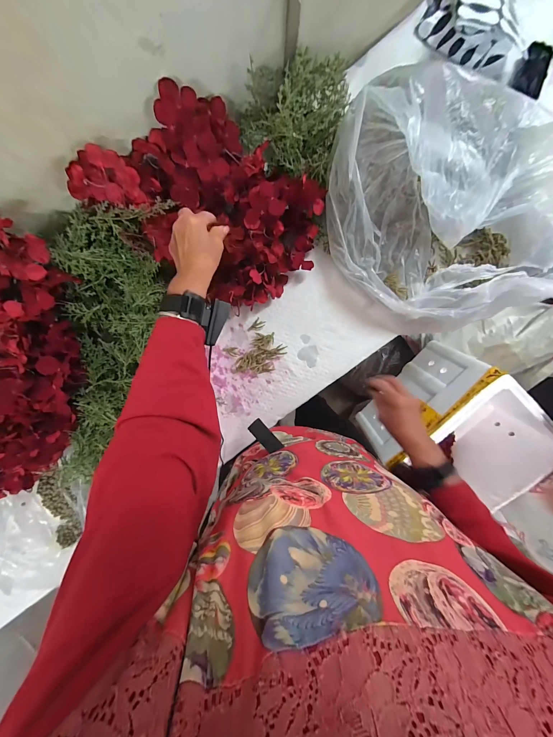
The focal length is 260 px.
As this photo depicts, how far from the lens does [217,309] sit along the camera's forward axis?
1.267ft

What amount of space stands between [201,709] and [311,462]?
236mm

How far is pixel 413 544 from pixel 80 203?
0.606 m

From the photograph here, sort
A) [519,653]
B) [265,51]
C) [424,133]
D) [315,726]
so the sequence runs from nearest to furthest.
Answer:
[315,726] < [519,653] < [424,133] < [265,51]

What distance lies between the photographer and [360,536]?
226 millimetres

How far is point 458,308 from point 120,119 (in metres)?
0.650

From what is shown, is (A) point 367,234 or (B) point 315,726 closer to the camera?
(B) point 315,726

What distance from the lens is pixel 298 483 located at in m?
0.308

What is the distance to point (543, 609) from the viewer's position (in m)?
0.192

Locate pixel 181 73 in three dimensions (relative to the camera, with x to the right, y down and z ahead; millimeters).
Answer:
(-131, -409, 364)

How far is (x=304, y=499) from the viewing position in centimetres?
27.2

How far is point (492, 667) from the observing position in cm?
15.1

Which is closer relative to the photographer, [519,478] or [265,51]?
[265,51]

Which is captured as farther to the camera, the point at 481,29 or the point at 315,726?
the point at 481,29

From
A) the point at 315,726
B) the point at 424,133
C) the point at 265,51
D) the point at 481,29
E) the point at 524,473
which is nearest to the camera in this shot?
the point at 315,726

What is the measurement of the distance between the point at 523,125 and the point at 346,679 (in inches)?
29.30

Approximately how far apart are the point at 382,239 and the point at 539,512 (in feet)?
3.171

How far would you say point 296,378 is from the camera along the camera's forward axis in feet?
1.887

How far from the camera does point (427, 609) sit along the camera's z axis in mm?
175

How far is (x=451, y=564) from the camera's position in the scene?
8.25 inches

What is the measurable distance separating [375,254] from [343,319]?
140mm

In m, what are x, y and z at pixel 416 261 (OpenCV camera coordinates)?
(0.267, -0.205, 0.501)

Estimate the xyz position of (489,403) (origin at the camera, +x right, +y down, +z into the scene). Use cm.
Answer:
(83.1, 13.6, 102.4)
